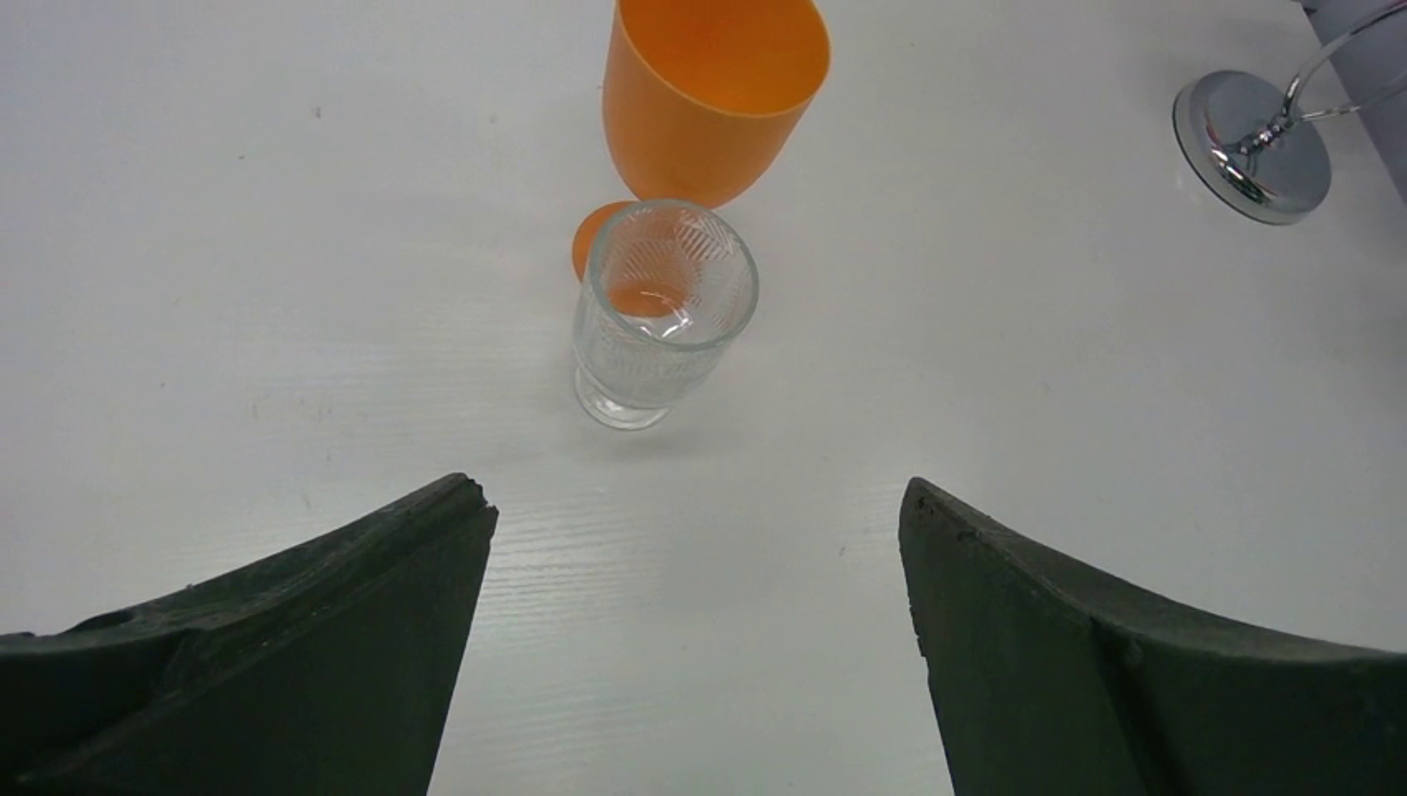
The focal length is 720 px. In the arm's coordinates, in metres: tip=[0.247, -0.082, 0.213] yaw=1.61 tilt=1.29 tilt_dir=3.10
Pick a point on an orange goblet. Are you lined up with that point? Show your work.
Orange goblet: at (715, 62)
Spot straight below the gripper: (582, 601)
Offset right in the image ≈ 0.026 m
Offset up in the image ≈ 0.209 m
Image right, in the arm's axes = (cos(yaw), sin(yaw)) = (cos(1.61), sin(1.61)) = (-0.039, 0.999)
Image up, in the arm's axes = (-sin(yaw), cos(yaw)) = (-0.999, -0.039)
Move = offset right * image right + offset up * image up = 0.026 * (-0.039, 0.999) + 0.209 * (-0.999, -0.039) = (-0.210, 0.018) m
Goal = tip + move = (0.247, -0.082) + (-0.210, 0.018) = (0.037, -0.064) m
Length of the move = sqrt((-0.210)^2 + 0.018^2) = 0.211 m
Lined up (within 0.02 m)? 0.211 >= 0.02, so no
